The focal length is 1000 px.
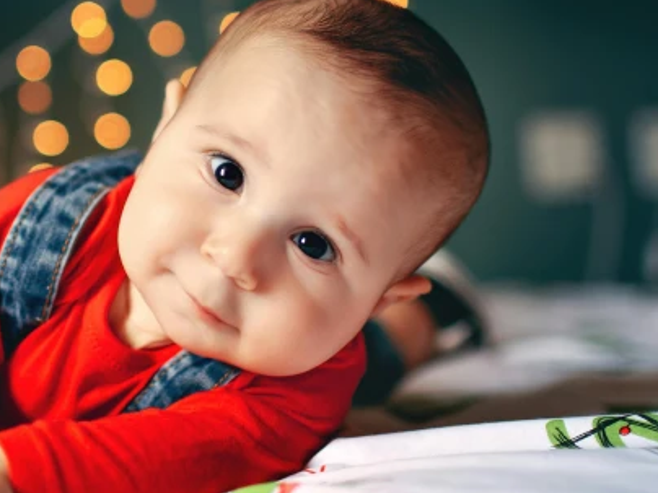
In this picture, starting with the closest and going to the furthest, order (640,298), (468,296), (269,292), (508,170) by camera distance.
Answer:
(269,292) < (468,296) < (640,298) < (508,170)

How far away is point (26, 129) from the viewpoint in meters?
2.10

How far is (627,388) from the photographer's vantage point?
3.51ft

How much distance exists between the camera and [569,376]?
1.21m

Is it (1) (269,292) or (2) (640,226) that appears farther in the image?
(2) (640,226)

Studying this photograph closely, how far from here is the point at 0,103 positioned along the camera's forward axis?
2.07 metres

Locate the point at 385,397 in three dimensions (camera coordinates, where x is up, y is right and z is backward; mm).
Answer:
(-172, 63, -1161)

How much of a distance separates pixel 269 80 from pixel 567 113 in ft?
6.24

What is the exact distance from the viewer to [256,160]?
69 cm

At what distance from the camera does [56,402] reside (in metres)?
0.81

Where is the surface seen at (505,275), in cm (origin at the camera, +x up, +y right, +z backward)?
(-7, 43, -253)

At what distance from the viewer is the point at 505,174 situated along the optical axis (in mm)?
2490

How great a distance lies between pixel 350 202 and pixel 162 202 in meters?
0.14

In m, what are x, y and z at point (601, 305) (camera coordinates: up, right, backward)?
(-0.11, 0.52, -1.98)

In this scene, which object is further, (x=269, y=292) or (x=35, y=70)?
(x=35, y=70)

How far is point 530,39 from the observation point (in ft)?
8.09

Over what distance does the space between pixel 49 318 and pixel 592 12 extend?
2003 millimetres

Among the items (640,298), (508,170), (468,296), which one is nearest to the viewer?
(468,296)

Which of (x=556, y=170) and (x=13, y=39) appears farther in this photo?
(x=556, y=170)

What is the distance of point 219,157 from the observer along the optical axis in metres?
0.71

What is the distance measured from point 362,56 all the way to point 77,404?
357 mm

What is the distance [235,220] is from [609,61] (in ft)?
6.65

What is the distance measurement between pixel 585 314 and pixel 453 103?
3.85 feet
